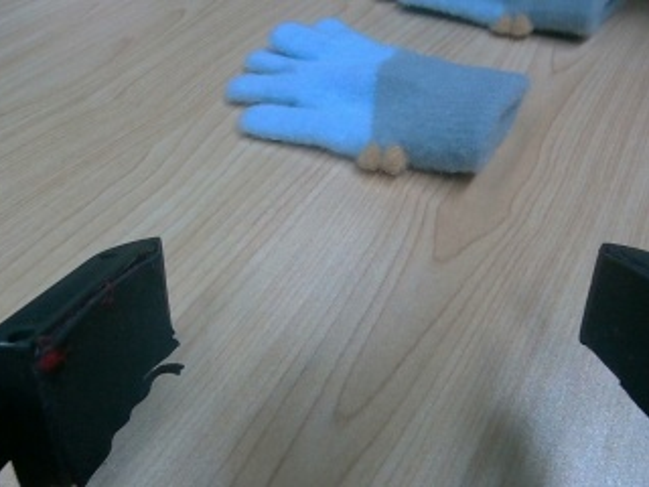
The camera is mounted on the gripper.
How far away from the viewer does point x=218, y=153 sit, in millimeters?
186 millimeters.

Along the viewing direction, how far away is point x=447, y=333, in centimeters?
12.6 centimeters.

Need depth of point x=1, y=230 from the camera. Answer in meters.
0.168 meters.

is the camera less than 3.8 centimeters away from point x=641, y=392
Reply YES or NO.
NO.

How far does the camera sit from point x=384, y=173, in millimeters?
170 millimeters.

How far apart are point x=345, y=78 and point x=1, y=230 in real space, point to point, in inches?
5.9 inches.

